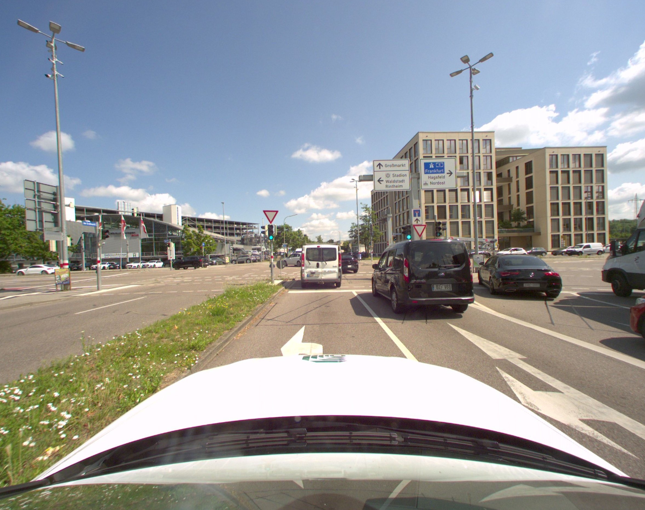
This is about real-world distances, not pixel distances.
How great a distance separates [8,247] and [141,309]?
174 ft

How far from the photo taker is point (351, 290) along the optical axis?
10.8 m

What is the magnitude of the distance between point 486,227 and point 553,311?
2347 inches

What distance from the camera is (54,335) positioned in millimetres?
5320

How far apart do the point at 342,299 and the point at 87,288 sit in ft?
50.8

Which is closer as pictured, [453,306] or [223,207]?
[453,306]

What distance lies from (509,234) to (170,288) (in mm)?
68461

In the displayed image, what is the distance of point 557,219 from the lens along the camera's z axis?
194ft

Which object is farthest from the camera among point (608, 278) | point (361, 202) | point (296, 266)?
point (361, 202)

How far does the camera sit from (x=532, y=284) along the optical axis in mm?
8045

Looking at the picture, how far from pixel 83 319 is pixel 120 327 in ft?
6.12

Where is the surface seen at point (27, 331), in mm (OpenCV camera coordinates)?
(-6563, 1673, 5831)

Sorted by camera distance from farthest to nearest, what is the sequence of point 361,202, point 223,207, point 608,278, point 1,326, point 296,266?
point 361,202
point 223,207
point 296,266
point 608,278
point 1,326

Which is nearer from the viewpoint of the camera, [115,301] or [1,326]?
[1,326]

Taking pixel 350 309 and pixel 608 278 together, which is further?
pixel 608 278

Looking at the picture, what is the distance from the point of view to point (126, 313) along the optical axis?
7.30 m

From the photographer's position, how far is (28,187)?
48.5 feet

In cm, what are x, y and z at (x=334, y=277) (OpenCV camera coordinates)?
(52, 97, 1146)

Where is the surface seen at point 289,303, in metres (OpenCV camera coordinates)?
(-1.03, 1.50, 8.24)

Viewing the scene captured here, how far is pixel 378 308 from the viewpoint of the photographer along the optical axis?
23.6 feet

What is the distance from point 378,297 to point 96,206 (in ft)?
69.2

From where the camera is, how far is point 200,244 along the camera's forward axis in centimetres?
4261

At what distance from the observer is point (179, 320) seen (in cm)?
553
